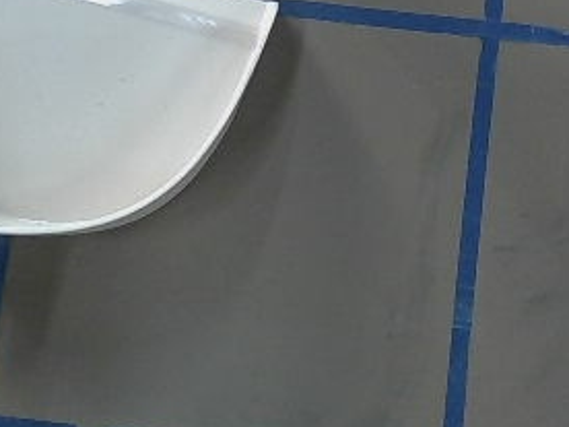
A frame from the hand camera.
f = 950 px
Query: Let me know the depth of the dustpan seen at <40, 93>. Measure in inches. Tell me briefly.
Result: Estimated at 20.2 in.
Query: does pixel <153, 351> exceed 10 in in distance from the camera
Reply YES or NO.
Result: YES
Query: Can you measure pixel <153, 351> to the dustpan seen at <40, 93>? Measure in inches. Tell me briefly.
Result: They're about 5.9 in apart.
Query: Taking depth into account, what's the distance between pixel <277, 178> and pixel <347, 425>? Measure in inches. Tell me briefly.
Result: My estimate is 5.2 in.
